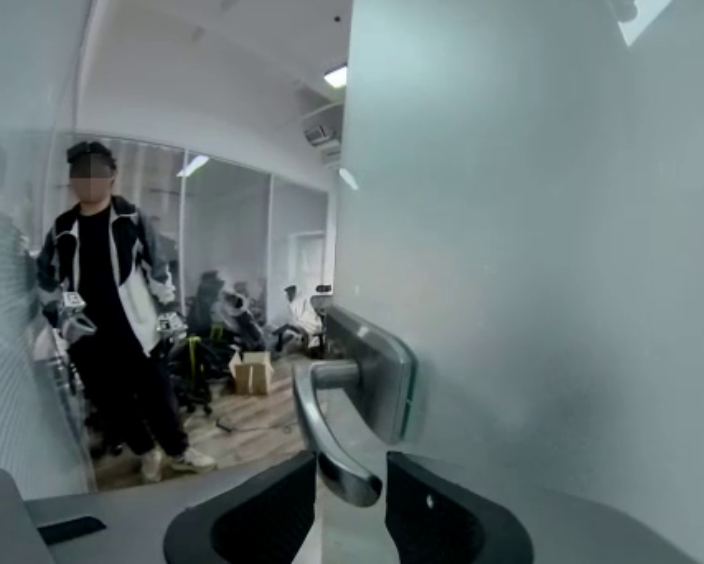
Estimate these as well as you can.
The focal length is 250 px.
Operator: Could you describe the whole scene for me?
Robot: A gripper is positioned around a metal handle on a frosted glass panel. To the left, a person in a dark and light jacket and black trousers stands holding devices in both hands. Behind them is an office-like space with glass partitions, chairs and a cardboard box on a wood-look floor.
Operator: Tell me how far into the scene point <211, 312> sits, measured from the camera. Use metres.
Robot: 2.96
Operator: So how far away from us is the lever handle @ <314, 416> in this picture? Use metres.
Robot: 0.11
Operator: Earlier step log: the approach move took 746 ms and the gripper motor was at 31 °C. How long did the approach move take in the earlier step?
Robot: It took 746 ms.
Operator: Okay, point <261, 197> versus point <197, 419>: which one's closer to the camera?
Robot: point <197, 419>
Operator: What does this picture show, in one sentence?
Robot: It shows a gripper's two dark fingers at a metal handle on a frosted glass door, with a person standing in the room beyond.
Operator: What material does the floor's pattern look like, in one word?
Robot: Wood
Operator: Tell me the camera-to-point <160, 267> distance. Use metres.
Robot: 1.08
